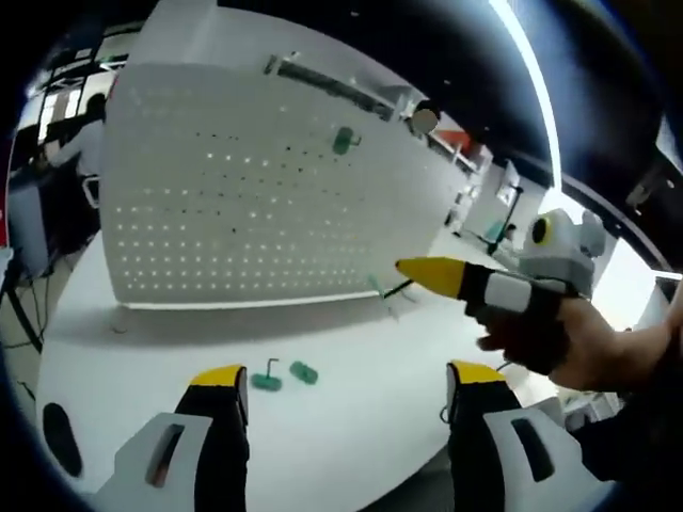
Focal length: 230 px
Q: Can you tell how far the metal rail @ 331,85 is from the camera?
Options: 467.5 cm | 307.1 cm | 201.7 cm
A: 201.7 cm
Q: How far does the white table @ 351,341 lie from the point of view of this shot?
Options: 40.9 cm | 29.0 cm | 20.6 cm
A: 40.9 cm
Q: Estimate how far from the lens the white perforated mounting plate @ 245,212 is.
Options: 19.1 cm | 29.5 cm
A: 29.5 cm
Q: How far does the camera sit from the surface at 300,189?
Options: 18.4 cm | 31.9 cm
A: 31.9 cm
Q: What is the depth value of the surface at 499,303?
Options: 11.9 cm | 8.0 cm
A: 11.9 cm
